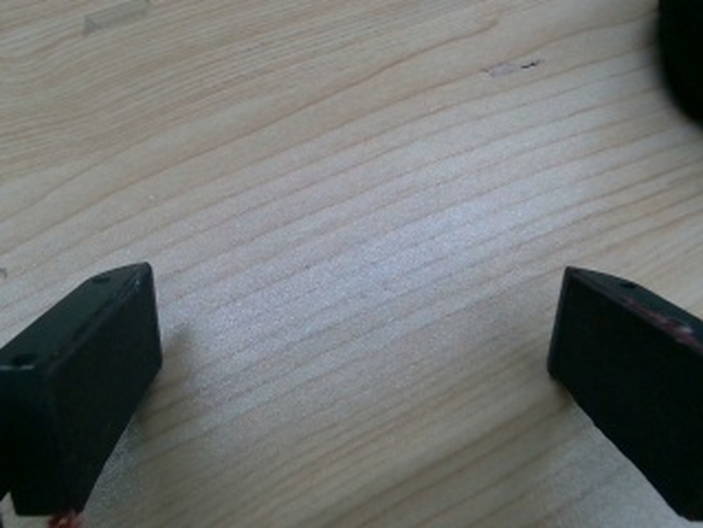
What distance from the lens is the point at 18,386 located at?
6.7 centimetres

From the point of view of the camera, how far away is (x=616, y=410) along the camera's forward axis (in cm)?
10.9

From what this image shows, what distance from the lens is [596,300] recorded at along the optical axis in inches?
4.52

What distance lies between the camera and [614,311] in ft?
0.342

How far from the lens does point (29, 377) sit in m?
0.067

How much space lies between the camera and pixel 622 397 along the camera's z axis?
0.344ft
